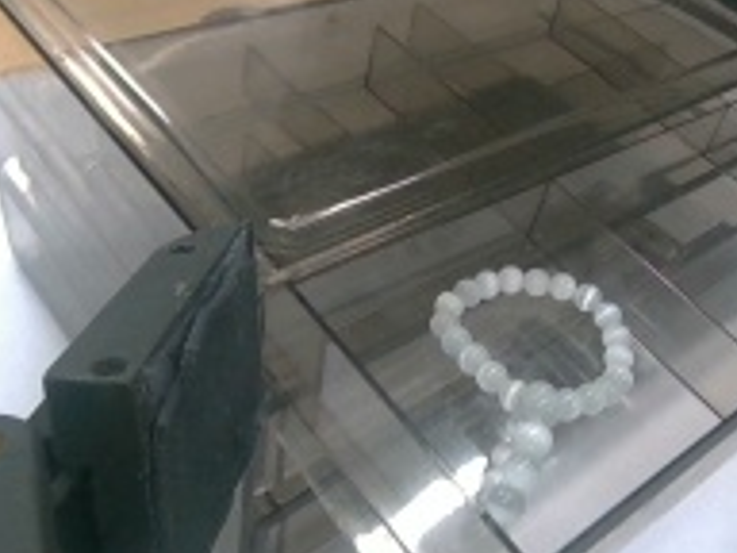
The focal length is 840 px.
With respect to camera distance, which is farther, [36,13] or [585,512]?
[585,512]

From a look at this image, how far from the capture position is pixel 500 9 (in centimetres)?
25.9

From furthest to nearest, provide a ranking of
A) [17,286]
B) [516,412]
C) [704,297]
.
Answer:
1. [704,297]
2. [17,286]
3. [516,412]

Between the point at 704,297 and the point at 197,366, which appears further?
the point at 704,297

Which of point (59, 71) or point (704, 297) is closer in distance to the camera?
point (59, 71)

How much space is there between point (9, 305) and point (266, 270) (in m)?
0.152

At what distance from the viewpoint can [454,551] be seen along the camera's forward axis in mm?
115

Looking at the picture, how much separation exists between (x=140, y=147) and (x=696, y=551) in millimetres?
178

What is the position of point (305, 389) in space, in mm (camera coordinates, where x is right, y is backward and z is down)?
(-10, -142, 19)

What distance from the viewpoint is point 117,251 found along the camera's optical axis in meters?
0.175

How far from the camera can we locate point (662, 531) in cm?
22.5

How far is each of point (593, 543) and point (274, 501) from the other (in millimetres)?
84

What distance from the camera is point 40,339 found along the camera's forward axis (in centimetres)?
24.6

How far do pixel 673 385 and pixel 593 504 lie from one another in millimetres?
58

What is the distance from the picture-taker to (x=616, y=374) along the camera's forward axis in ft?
0.534

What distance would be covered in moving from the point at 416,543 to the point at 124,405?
6.5cm

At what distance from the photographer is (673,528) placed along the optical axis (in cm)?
22.7

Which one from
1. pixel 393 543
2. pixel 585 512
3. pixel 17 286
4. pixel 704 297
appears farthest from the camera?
pixel 704 297

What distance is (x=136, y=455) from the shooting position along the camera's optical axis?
0.072 metres

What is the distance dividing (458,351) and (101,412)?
0.099 m

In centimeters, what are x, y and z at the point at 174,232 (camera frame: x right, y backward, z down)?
(-3.2, -14.4, -0.7)

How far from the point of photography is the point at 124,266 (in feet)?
0.573

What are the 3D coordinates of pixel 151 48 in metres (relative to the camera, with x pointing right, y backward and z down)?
(-0.057, -0.224, -0.060)
